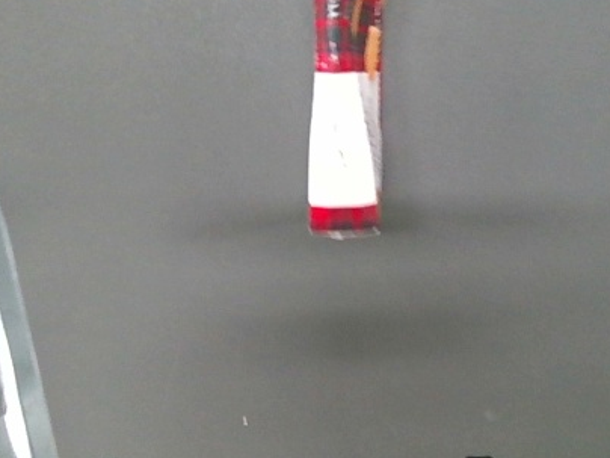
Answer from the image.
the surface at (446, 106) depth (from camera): 42 cm
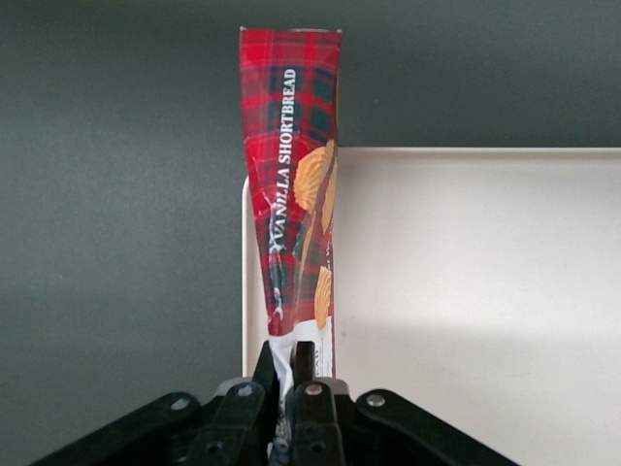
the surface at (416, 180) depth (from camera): 27 cm
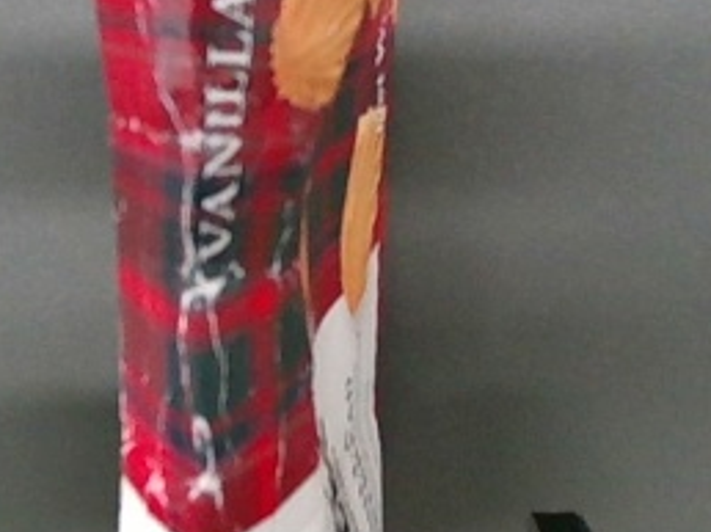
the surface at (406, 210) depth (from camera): 22 cm
